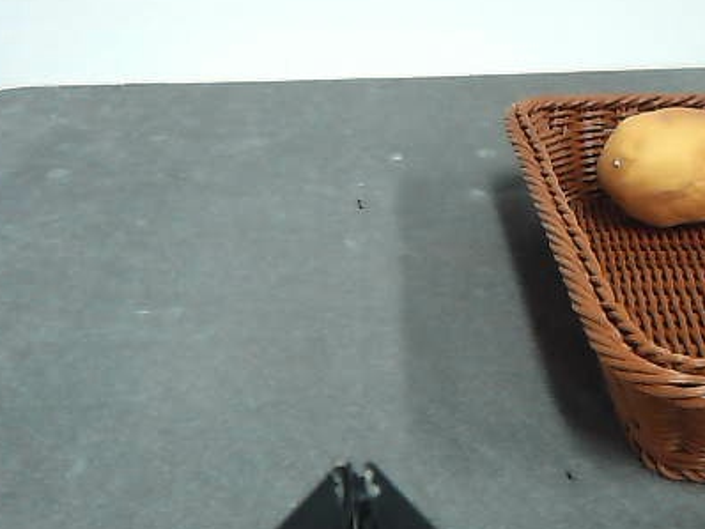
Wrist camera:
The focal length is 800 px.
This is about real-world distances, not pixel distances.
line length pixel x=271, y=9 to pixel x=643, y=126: 0.40 m
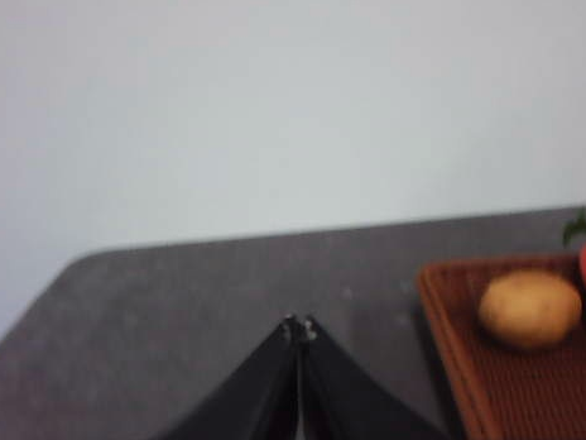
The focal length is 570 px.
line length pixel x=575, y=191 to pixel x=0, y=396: 0.75 m
